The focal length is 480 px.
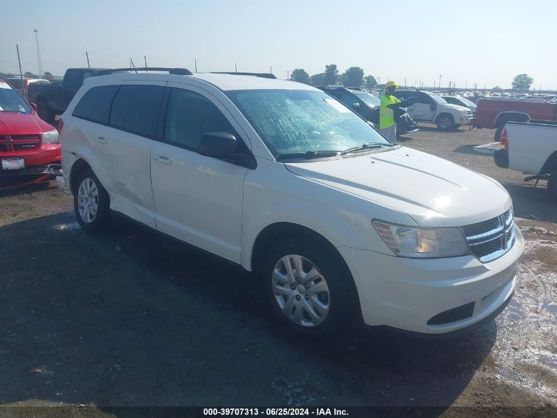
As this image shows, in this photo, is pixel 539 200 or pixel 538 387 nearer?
pixel 538 387

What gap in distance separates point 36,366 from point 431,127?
21258 millimetres

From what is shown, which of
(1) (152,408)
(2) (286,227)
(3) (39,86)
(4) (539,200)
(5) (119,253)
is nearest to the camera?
(1) (152,408)

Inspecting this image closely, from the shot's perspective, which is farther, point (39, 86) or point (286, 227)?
point (39, 86)

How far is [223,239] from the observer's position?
406cm

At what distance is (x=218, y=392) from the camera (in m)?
3.05

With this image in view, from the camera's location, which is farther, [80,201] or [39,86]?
[39,86]

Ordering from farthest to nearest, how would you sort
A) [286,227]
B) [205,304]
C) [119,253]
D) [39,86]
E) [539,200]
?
1. [39,86]
2. [539,200]
3. [119,253]
4. [205,304]
5. [286,227]

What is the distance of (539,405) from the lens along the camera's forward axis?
3.06m

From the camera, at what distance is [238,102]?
4086mm

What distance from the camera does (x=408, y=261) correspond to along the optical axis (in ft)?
9.83

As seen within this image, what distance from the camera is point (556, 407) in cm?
304

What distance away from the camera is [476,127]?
1795 centimetres

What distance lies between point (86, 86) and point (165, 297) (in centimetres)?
302

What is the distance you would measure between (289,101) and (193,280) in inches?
77.4

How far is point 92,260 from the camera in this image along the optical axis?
5.04m

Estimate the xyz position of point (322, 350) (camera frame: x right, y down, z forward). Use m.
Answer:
(0.33, 1.06, 3.53)

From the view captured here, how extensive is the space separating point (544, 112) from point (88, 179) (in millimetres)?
14167

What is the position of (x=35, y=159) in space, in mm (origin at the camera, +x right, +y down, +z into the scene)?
(-3921, -800, 7687)

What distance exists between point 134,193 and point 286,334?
227cm

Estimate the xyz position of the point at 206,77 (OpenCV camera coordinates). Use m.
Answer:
(-0.70, -1.26, 4.57)

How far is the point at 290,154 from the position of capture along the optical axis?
3.82 metres

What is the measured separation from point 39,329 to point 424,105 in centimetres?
2000
